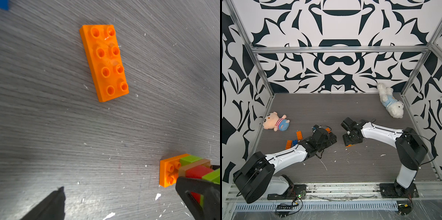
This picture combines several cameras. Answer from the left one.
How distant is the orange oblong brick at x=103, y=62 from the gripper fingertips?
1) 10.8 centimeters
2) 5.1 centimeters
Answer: 1) 10.8 centimeters
